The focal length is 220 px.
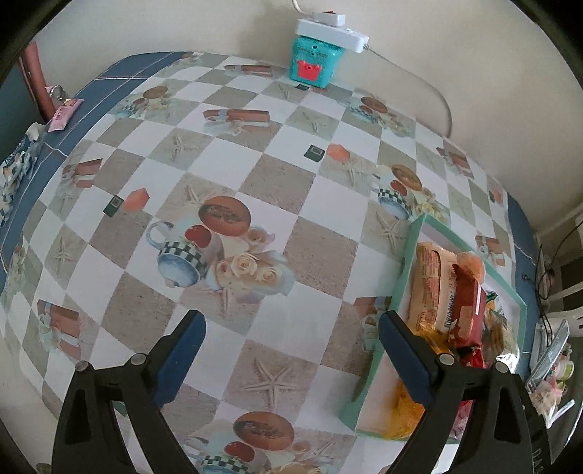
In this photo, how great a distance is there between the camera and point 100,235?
174 millimetres

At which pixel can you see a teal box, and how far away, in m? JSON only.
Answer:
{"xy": [315, 64], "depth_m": 0.271}

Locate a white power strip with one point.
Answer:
(331,33)

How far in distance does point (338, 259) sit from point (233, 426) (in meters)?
0.182

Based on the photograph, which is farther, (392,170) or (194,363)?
(392,170)

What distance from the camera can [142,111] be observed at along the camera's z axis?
0.242 meters

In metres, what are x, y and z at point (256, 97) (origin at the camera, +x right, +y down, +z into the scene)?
(-0.052, -0.234, 0.281)

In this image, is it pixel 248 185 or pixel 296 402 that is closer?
pixel 296 402

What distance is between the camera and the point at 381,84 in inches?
12.53

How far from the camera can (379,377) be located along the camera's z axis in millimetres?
173

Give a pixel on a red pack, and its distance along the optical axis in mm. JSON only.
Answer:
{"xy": [470, 309], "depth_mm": 150}

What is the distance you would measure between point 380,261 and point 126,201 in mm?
280

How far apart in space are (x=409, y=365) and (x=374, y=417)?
0.142m

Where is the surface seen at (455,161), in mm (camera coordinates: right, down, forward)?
(319, -172, 320)

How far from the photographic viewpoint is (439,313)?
0.544 feet

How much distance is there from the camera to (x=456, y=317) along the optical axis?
0.535 feet

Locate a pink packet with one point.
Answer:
(65, 112)

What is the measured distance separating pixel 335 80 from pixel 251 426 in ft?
1.761

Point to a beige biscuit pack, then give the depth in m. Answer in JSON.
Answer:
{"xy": [433, 288], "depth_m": 0.176}

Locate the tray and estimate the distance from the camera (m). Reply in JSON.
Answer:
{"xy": [408, 262], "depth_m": 0.195}

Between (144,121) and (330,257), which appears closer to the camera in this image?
(330,257)

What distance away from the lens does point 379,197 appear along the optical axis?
24.6 cm

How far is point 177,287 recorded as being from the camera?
0.577ft
